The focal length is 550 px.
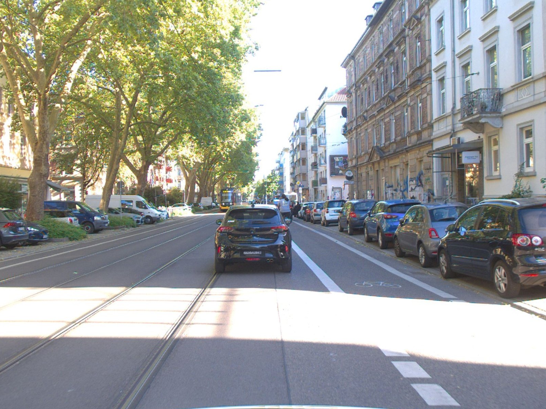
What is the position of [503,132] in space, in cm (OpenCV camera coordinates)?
(974, -293, 2339)

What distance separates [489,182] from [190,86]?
15283mm

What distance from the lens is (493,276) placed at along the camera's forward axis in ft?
33.0

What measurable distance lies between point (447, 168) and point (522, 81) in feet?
31.2

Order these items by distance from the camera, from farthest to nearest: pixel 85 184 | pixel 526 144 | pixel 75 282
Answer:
pixel 85 184 > pixel 526 144 > pixel 75 282

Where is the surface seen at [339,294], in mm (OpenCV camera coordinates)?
(1140, 1468, 9479)

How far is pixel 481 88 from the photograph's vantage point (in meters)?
25.6

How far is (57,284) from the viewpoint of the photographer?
36.4 ft

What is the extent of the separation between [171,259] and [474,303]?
8865 mm

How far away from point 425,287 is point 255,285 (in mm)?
3183

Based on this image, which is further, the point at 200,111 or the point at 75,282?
the point at 200,111

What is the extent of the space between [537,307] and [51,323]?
7.10 meters

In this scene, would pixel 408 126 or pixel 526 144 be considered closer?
pixel 526 144

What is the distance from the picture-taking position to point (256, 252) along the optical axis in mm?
11300

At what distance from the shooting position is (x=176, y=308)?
8.14 meters

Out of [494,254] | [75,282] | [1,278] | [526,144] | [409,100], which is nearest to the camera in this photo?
[494,254]

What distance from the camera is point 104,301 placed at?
28.9 ft

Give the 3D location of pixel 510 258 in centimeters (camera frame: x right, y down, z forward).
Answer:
(390, 85, 910)

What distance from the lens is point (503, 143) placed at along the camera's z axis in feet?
77.0

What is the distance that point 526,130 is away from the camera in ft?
71.9

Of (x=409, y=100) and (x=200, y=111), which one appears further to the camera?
(x=200, y=111)

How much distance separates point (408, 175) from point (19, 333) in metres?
34.5

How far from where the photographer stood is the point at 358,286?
10.3m
